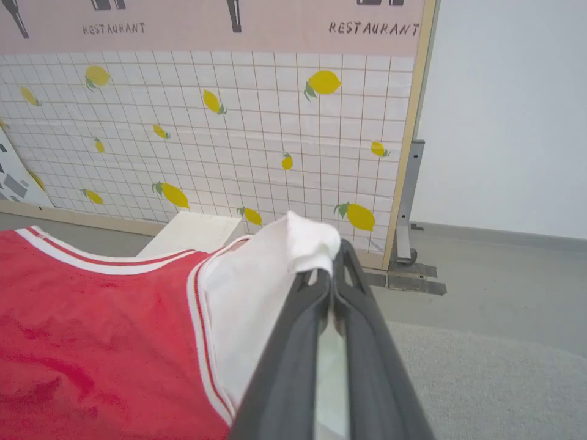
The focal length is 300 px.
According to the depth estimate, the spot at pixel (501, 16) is 61.8 centimetres from the camera.
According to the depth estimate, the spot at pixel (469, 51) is 67.7 centimetres from the camera.
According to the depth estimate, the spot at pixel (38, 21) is 74.3 centimetres from the camera.
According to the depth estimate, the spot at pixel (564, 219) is 85.1 centimetres from the camera.
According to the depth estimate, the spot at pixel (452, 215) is 95.6 centimetres from the camera.
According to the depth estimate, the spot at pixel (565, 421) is 28.7 centimetres from the camera.
